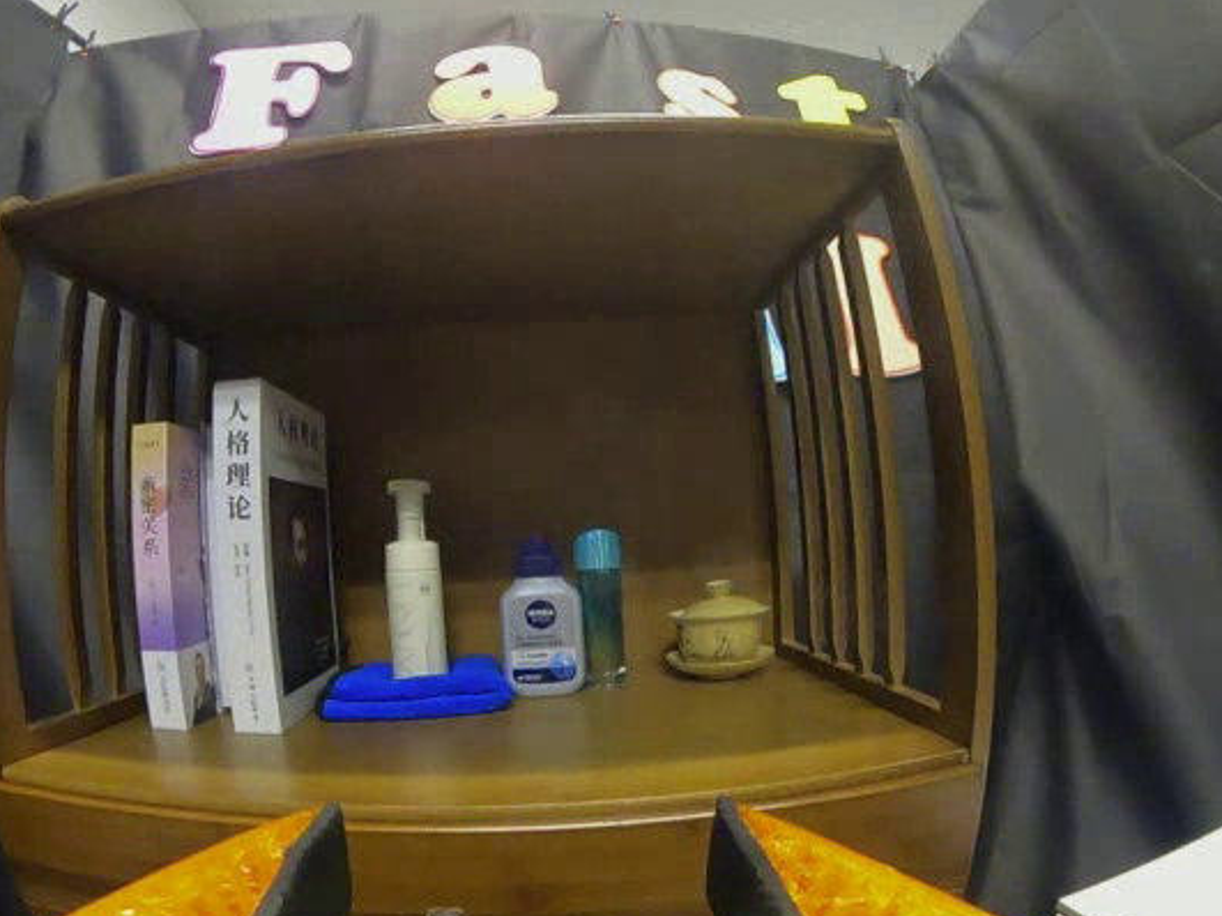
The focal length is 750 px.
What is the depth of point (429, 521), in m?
0.672
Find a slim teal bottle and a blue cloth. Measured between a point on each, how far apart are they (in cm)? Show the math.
Slim teal bottle: at (594, 553), depth ≈ 57.5 cm
Blue cloth: at (371, 698), depth ≈ 50.1 cm
Offset across the image ≈ 19.4 cm
Depth offset = 57.5 − 50.1 = 7.4 cm
Total distance = √(offset across the image² + depth offset²) = √(19.4² + 7.4²) = 20.8 cm
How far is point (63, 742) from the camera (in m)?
0.394
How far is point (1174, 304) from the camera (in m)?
0.714
